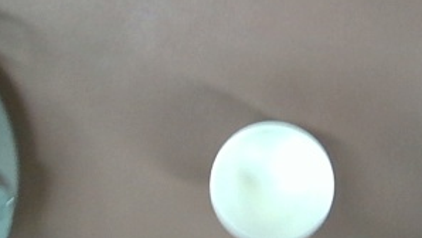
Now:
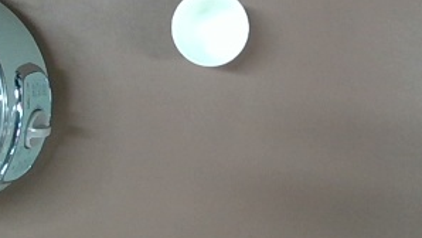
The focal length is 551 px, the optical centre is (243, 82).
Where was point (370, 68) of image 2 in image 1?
out of view
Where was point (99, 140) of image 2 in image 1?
out of view
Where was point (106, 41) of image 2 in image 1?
[114, 138]
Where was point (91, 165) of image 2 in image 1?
out of view
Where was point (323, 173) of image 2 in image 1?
out of view
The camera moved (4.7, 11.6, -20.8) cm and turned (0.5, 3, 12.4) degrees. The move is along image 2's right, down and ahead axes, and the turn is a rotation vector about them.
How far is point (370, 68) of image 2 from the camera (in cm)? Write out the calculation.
Same point in image 1: out of view, so can't triangulate
Depth by eye ~ 63.9 cm
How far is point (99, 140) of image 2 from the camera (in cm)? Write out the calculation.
Same point in image 1: out of view, so can't triangulate
Depth by eye ~ 63.4 cm
